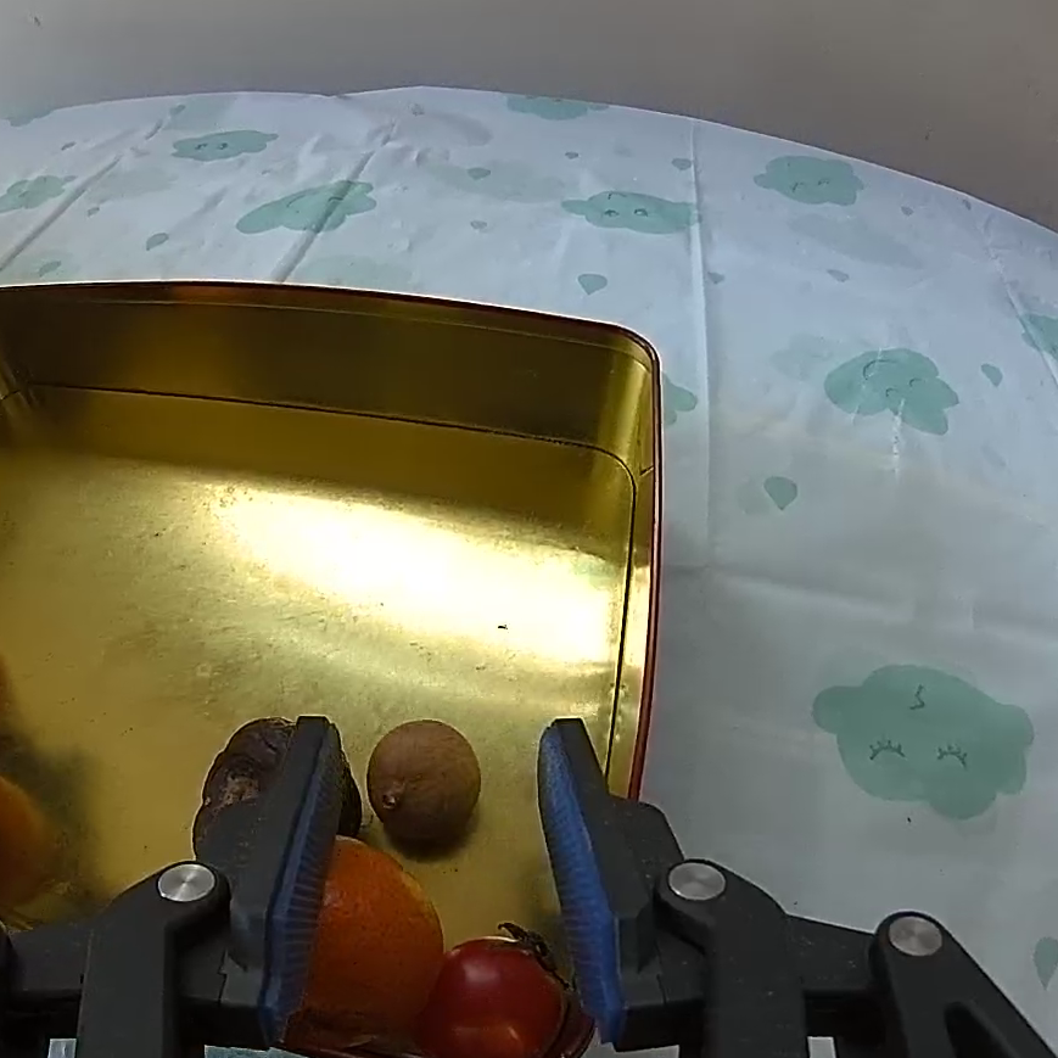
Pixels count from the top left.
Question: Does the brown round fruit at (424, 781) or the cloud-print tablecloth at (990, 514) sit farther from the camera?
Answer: cloud-print tablecloth

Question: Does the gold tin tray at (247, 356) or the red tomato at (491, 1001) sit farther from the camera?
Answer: gold tin tray

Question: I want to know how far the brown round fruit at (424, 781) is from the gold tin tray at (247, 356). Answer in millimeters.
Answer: 144

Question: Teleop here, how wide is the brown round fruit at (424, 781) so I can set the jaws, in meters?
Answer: 0.025

